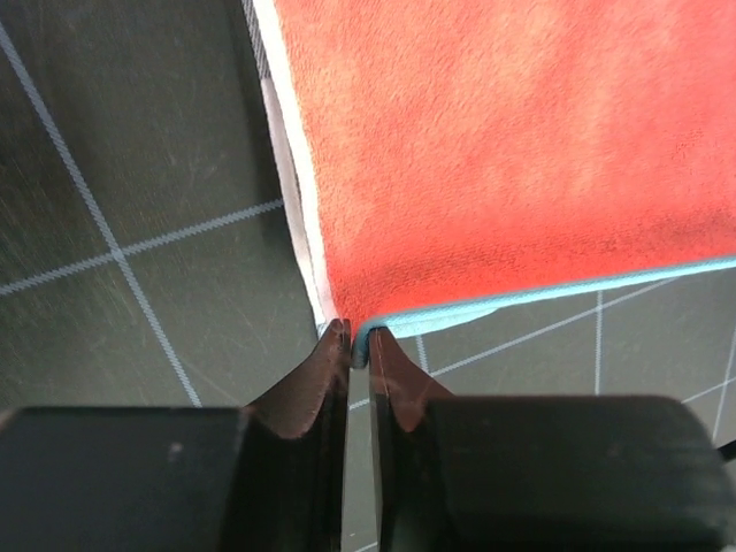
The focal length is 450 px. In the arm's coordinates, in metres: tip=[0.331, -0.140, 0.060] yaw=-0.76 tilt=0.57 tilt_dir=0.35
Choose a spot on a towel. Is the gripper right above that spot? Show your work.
Towel: at (478, 150)
Spot straight below the gripper: (340, 301)
Error right in the image ~ 0.058 m
Error up in the image ~ 0.054 m
Image right, in the arm's axes = (cos(yaw), sin(yaw)) = (cos(-0.76), sin(-0.76)) = (0.725, -0.689)
Image up, in the arm's axes = (-sin(yaw), cos(yaw)) = (0.689, 0.725)
Move = error right * image right + error up * image up = 0.058 * (0.725, -0.689) + 0.054 * (0.689, 0.725) = (0.079, -0.001) m
Goal = tip + move = (0.331, -0.140) + (0.079, -0.001) = (0.410, -0.141) m
Length of the move = sqrt(0.079**2 + (-0.001)**2) = 0.079 m
Lined up (within 0.02 m)? 0.079 >= 0.02, so no
